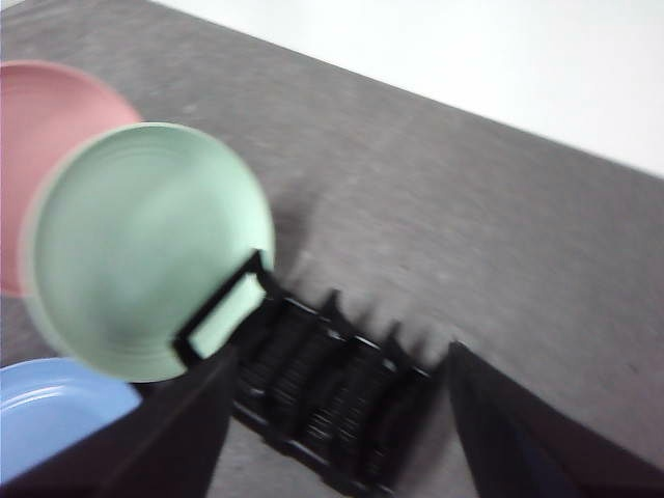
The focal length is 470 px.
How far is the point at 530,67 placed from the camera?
1.887ft

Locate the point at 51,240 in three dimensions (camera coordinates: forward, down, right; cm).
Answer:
(31.4, -0.5, -19.3)

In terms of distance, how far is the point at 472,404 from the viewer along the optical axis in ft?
0.329

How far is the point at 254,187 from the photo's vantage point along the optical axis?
419 mm

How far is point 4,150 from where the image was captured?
0.405m

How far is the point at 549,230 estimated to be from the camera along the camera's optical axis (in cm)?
51.5

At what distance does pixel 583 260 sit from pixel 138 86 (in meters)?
0.605

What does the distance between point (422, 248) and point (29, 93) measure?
0.392 metres

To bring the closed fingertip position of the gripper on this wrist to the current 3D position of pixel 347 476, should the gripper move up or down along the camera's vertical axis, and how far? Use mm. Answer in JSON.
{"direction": "down", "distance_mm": 131}

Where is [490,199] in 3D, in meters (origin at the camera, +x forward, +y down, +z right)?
(0.542, -0.056, 0.173)

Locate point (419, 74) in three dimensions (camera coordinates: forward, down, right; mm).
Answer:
(653, -242, 110)

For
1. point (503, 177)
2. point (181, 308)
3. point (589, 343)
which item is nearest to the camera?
point (181, 308)

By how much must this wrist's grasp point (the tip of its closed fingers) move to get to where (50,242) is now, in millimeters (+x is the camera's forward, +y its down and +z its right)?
(190, -33, -194)

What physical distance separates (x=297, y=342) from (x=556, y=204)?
0.362 meters

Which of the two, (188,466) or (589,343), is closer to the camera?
(188,466)

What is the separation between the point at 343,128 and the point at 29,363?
42.9 centimetres

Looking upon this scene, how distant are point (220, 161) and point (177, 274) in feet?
0.339

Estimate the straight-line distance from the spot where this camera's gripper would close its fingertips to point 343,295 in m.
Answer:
0.333

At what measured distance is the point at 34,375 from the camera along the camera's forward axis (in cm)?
37.6

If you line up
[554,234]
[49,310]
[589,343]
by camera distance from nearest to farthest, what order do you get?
1. [49,310]
2. [589,343]
3. [554,234]

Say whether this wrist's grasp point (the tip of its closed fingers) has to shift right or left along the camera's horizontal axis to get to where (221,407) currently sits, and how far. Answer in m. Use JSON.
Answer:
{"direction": "left", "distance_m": 0.028}

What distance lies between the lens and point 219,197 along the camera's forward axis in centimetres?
41.9

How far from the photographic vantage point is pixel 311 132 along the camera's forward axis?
0.608 m

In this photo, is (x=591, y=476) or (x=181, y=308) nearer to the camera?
(x=591, y=476)

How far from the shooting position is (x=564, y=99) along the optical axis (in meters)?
0.579

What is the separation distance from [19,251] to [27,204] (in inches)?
1.72

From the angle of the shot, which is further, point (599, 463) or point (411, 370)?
point (411, 370)
